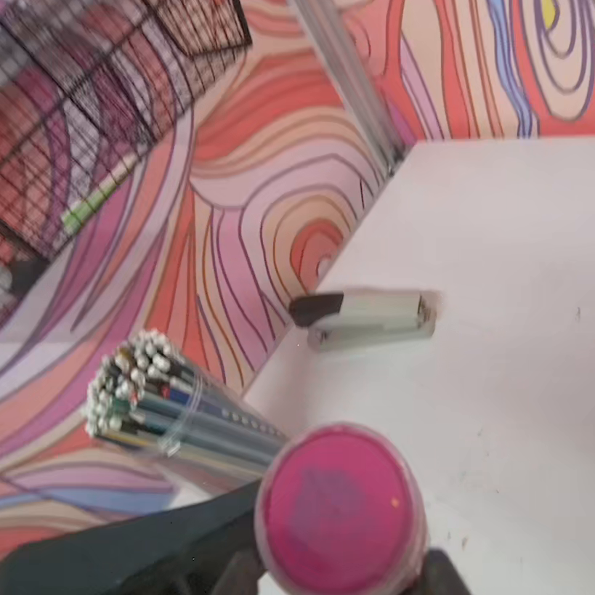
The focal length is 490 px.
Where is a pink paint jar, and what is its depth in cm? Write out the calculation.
Pixel: (339, 508)
Opposite edges: (263, 563), (414, 482)
Span in the image = sqrt((414 - 263)^2 + (563 - 482)^2) = 171 px
True span ≈ 3.3 cm
Depth = focal length * true span / span in the image = 490 * 3.3 / 171 = 9.5 cm
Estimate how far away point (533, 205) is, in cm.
51.5
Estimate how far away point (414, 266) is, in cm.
55.7
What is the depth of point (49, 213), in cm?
46.0
